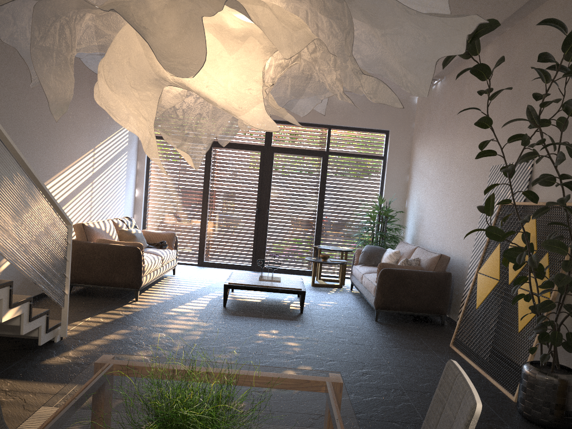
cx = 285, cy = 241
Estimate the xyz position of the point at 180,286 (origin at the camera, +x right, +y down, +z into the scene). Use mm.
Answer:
(-1577, 668, 7410)

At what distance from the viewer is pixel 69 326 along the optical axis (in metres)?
4.85

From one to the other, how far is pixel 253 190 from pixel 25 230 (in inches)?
245

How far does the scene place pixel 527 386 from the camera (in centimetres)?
352

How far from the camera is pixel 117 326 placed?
5.00 metres

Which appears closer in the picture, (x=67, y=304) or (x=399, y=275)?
(x=67, y=304)

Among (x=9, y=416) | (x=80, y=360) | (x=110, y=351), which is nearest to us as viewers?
(x=9, y=416)

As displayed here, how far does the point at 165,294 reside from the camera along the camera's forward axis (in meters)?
6.76

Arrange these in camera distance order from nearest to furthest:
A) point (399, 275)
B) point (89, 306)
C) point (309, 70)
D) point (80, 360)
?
point (309, 70) < point (80, 360) < point (89, 306) < point (399, 275)

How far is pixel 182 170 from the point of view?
375 inches

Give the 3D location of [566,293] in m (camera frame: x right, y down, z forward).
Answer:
(1.87, 0.34, 3.29)

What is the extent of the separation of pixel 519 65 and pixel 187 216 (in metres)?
6.33

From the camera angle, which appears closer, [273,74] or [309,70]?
[273,74]

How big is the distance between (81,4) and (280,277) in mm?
6118

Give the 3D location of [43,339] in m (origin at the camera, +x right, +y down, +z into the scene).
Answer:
(-2.00, 0.81, 4.07)

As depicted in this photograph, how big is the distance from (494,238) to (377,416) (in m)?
1.82

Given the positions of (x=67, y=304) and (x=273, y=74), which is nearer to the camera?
(x=273, y=74)

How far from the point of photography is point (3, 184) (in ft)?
10.5

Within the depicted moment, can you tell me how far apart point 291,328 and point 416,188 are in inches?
173

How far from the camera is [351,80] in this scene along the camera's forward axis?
1.13 metres

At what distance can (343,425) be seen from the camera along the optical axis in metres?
1.58

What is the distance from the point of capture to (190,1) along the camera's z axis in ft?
2.59

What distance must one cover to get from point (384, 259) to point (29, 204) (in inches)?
213
